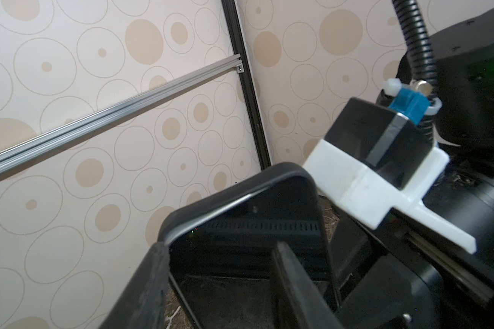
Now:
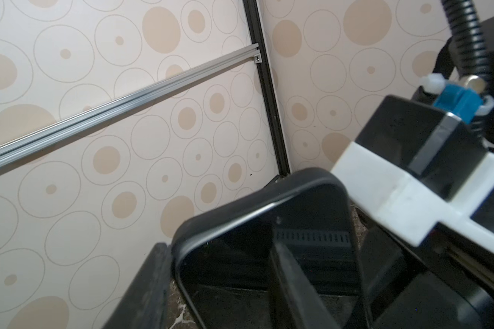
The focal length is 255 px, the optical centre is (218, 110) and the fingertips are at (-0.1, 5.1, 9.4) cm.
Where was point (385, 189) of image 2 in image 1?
[347, 180]
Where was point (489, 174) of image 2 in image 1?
[434, 165]
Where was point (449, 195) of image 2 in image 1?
[402, 184]
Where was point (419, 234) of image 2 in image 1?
[376, 218]
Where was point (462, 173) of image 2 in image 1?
[412, 165]
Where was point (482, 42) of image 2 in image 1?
[430, 52]
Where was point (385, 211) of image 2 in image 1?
[346, 199]
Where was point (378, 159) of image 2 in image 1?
[341, 154]
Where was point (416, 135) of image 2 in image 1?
[372, 132]
